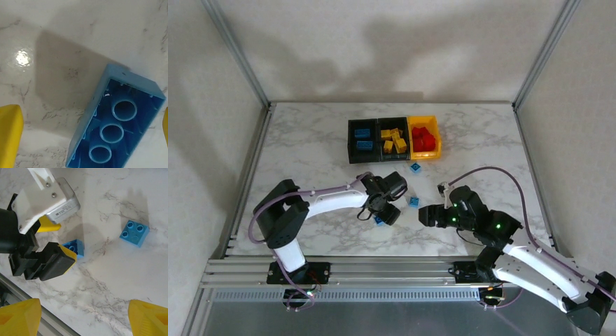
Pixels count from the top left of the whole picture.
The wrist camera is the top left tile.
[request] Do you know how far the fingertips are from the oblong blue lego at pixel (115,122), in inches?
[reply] It's 0.5 inches.
